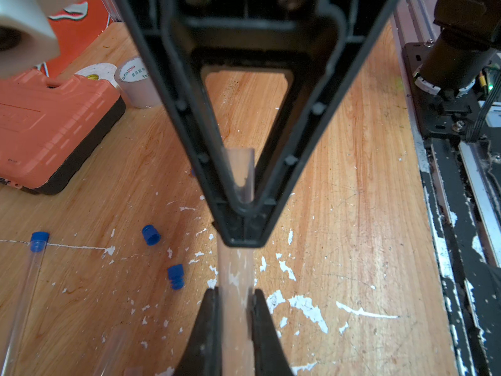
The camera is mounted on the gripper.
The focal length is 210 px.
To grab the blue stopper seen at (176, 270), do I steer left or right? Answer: Pretty sure it's left.
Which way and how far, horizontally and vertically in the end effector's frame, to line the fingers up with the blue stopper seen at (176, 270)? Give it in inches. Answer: Move 2.6 inches to the left and 3.5 inches down.
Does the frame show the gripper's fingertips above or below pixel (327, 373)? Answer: The gripper's fingertips appear above pixel (327, 373) in the frame.
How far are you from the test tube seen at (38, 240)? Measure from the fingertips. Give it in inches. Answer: About 11.8 inches.
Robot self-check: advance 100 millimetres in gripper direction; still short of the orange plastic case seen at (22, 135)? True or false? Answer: True
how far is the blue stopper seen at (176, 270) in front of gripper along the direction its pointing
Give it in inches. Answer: The blue stopper seen at (176, 270): 3.7 inches.
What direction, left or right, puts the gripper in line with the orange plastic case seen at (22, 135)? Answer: The answer is left.
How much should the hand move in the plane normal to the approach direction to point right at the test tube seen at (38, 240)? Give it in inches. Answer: The sideways and vertical offset from the gripper's axis to the test tube seen at (38, 240) is 9.8 inches to the left and 3.6 inches down.
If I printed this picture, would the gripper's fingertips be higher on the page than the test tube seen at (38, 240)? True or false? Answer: False.
